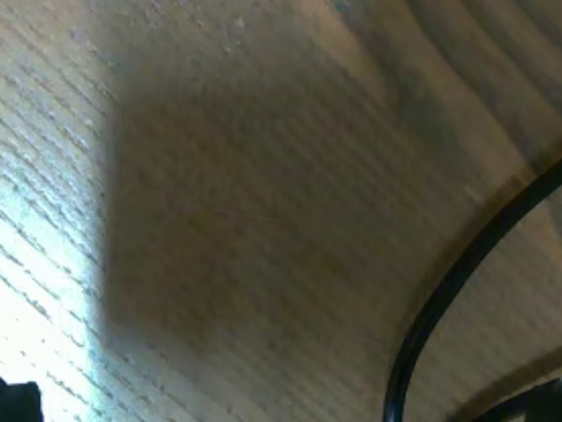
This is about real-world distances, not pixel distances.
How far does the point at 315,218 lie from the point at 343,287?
0.055 feet

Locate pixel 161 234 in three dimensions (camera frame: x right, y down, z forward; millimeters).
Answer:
(-25, 5, 139)

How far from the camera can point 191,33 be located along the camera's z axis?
134mm

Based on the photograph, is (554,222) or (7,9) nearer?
(7,9)

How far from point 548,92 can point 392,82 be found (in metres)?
0.036

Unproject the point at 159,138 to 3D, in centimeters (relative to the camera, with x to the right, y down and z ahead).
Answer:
(-2.5, -1.5, 13.7)

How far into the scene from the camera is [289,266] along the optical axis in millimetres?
144

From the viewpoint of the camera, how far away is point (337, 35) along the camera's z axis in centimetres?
13.8

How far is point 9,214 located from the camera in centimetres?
13.5

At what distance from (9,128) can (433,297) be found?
9.7 centimetres

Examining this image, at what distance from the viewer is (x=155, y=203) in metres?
0.138

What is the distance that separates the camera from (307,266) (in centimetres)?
14.4

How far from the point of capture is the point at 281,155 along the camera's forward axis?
0.140 meters

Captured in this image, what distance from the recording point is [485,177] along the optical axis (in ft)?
0.481

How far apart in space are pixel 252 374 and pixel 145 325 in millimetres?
26

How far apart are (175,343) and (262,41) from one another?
6.7cm

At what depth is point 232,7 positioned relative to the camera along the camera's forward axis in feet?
0.442

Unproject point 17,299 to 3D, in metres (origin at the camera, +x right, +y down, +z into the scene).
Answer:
(-0.055, 0.018, 0.138)

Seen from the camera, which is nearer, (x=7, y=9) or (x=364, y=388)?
(x=7, y=9)

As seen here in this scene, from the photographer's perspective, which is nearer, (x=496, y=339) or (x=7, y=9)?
(x=7, y=9)
